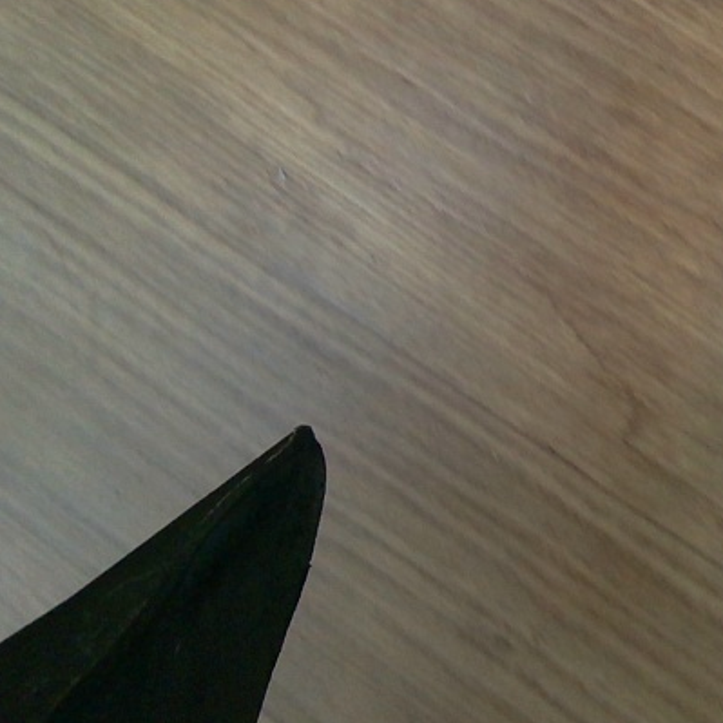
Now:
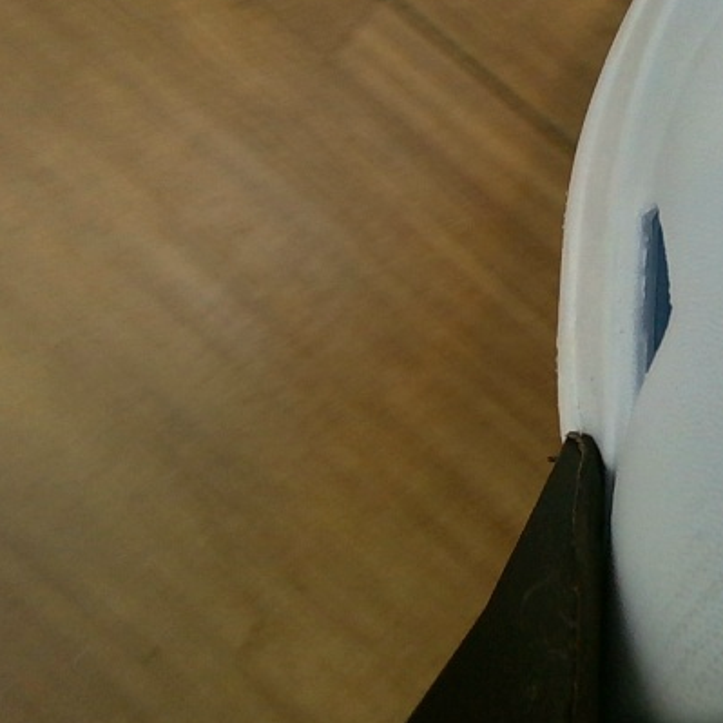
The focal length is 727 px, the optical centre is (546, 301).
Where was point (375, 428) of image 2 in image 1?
[711, 238]
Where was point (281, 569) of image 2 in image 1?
[648, 365]
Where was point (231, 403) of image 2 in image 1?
[586, 238]
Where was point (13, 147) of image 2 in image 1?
[382, 67]
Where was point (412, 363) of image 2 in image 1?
out of view
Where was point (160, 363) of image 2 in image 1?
[524, 216]
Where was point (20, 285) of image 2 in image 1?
[404, 174]
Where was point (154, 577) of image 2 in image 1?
[544, 387]
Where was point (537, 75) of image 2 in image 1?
out of view
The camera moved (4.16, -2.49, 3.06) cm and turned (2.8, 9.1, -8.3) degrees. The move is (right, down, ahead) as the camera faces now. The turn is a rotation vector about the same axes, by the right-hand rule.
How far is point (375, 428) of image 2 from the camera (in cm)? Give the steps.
In image 1: (711, 238)
Lens distortion: small
With the camera's turn undone = (711, 238) rotated by (-2.8, -9.1, 8.3) degrees = (598, 290)
Parallax in x = 598 - 375 = 223 px
Pixels from centre = 598 - 546 = 52 px
Depth = (focal length · move right - pixels from centre · move ahead) / parallax = (727 · 4.16 - 52 · 3.06) / 223 = (3024.32 - 159.12) / 223 = 2865.2 / 223 = 12.8 cm
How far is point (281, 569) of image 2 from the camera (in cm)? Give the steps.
In image 1: (648, 365)
Lens distortion: small
With the camera's turn undone = (648, 365) rotated by (-2.8, -9.1, 8.3) degrees = (520, 406)
Parallax in x = 520 - 281 = 239 px
Pixels from centre = 520 - 546 = -26 px
Depth = (focal length · move right - pixels from centre · move ahead) / parallax = (727 · 4.16 - (-26) · 3.06) / 239 = (3024.32 - (-79.56)) / 239 = 3103.88 / 239 = 13.0 cm
